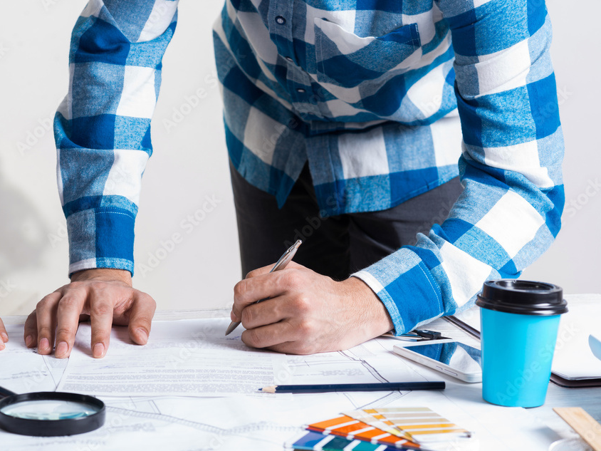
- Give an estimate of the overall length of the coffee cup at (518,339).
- about 4.3 inches
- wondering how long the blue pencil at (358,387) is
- about 6.8 inches
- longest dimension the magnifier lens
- about 3.3 inches
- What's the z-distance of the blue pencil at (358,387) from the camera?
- about 33.9 inches
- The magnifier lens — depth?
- about 30.9 inches
